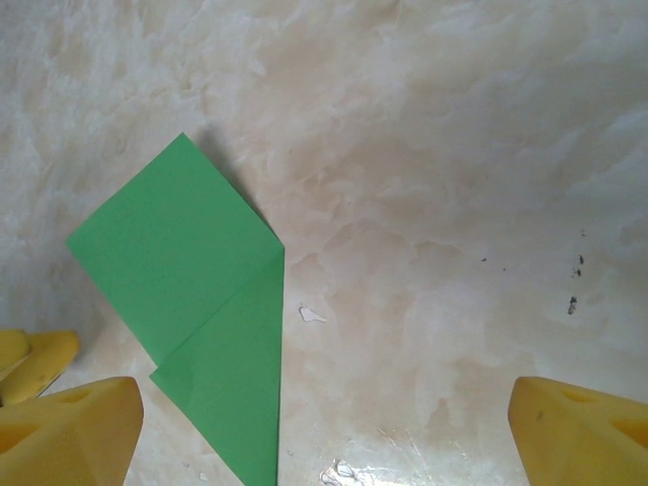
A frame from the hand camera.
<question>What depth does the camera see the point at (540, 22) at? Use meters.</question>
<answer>0.152m</answer>
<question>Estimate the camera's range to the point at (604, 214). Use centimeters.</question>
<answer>13.5cm</answer>
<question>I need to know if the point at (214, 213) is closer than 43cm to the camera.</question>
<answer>yes</answer>
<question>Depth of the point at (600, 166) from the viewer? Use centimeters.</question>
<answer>13.7cm</answer>
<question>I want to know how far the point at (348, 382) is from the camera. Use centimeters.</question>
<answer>18.5cm</answer>
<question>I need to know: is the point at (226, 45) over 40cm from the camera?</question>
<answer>no</answer>
